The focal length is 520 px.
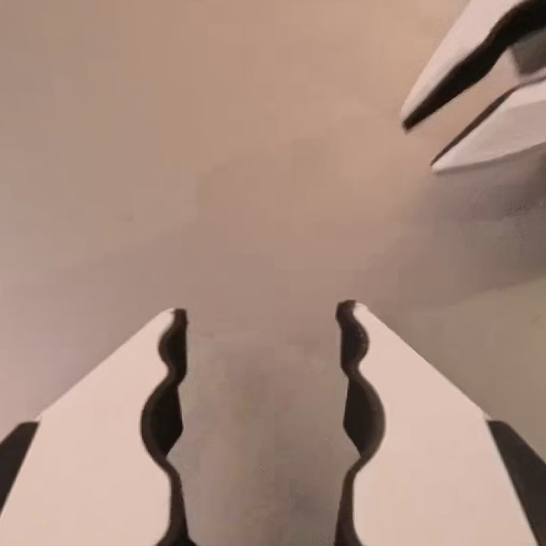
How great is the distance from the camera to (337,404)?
17.5 cm

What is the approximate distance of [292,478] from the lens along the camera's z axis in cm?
16.2

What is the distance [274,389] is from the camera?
0.177 m

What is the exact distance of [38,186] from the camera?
0.218 metres

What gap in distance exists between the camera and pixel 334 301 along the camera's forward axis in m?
0.195

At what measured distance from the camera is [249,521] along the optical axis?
0.506 ft

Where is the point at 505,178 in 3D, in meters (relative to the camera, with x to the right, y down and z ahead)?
(0.096, -0.036, 0.226)

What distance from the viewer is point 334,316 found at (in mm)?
192

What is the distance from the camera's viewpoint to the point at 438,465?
7.9cm

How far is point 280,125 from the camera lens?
9.32 inches
